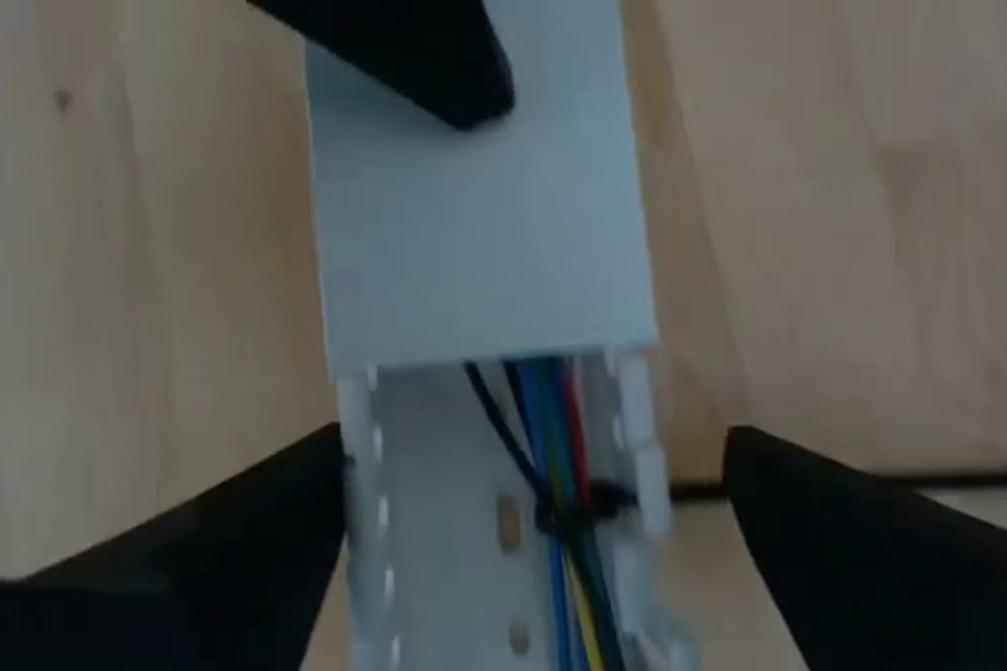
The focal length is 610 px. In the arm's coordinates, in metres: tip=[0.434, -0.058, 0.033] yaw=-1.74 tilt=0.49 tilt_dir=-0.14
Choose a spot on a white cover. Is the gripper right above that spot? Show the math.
White cover: at (468, 226)
Spot straight below the gripper: (547, 450)
Offset right in the picture ≈ -0.013 m
Offset up in the picture ≈ 0.033 m
Picture right, in the arm's axes = (cos(yaw), sin(yaw)) = (cos(-1.74), sin(-1.74)) = (-0.168, -0.986)
Picture up, in the arm's axes = (-sin(yaw), cos(yaw)) = (0.986, -0.168)
Move = offset right × picture right + offset up × picture up = -0.013 × (-0.168, -0.986) + 0.033 × (0.986, -0.168) = (0.035, 0.007) m
Target = tip + move = (0.434, -0.058) + (0.035, 0.007) = (0.469, -0.051) m
Distance to move = √(0.035² + 0.007²) = 0.036 m
Lined up (within 0.02 m)? 0.036 ≥ 0.02, so no
